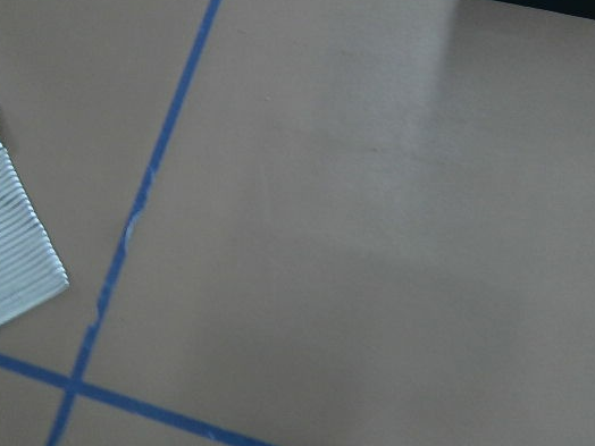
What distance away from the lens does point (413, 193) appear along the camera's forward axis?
0.421 metres

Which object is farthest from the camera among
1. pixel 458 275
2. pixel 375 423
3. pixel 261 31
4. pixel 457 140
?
pixel 261 31

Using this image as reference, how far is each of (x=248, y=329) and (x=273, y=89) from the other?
20.5cm

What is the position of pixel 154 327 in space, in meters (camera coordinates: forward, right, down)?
(0.400, -0.110, 0.081)

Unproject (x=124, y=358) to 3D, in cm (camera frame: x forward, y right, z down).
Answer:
(39.5, -13.3, 10.4)

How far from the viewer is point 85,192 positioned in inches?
17.11

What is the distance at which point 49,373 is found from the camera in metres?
0.394

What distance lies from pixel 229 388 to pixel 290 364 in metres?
0.048

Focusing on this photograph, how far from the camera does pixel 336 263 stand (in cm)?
40.8

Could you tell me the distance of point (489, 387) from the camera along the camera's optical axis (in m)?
0.378

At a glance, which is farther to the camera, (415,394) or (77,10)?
(77,10)

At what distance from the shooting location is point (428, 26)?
1.518 ft

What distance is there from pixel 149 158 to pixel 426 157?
0.229 meters

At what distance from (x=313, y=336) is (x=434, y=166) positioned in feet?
0.545

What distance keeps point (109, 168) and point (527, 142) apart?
343 mm

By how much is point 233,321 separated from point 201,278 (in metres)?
0.043

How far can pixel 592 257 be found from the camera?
15.78 inches

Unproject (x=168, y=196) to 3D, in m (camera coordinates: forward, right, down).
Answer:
(0.429, -0.106, -0.022)

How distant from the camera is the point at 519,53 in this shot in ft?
1.480

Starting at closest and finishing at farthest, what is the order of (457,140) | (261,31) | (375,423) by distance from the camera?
1. (375,423)
2. (457,140)
3. (261,31)

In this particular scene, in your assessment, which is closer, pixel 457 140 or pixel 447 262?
pixel 447 262

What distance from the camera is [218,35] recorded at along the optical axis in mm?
470
